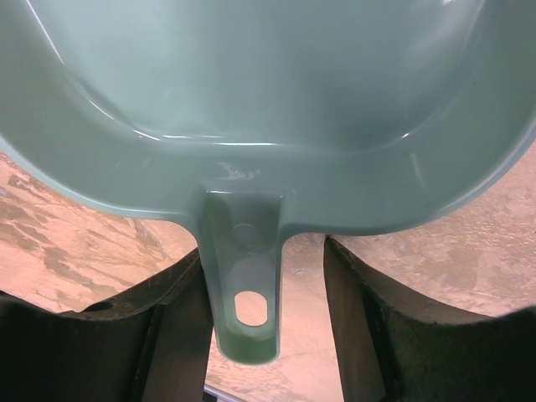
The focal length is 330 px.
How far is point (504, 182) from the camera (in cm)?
11.6
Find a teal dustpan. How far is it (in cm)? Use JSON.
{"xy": [254, 123], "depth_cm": 11.4}
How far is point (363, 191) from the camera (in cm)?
11.1
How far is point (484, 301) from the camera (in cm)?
17.3
